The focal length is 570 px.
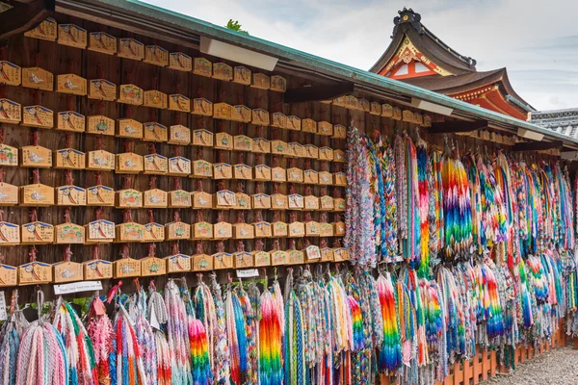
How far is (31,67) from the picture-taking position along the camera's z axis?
266 centimetres

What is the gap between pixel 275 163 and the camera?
13.0 feet

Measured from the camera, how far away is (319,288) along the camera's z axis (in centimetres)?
414

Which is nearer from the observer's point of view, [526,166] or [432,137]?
[432,137]

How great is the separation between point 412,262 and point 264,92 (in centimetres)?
228

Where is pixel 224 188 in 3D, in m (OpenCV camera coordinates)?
(-0.40, -0.03, 3.56)

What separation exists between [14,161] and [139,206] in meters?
0.69

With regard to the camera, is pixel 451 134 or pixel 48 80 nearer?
pixel 48 80

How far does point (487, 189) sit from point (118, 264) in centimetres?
433

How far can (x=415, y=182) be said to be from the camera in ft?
16.3

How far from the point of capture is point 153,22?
269cm

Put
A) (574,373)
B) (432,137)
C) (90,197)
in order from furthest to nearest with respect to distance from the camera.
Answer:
1. (574,373)
2. (432,137)
3. (90,197)

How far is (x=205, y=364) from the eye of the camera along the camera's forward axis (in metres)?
3.27

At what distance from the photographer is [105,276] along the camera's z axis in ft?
9.64

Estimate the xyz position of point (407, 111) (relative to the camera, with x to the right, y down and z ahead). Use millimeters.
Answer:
(1057, -729, 5102)

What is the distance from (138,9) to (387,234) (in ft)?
9.80

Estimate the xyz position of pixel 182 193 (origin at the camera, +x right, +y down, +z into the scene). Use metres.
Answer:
(-0.61, 0.01, 3.28)

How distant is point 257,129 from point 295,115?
40 centimetres

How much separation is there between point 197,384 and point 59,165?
144cm

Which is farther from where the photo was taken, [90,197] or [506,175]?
[506,175]

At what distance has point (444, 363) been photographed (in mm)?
5320

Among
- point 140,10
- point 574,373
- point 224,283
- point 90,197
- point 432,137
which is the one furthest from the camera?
point 574,373

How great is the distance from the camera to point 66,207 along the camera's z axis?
2.84 meters
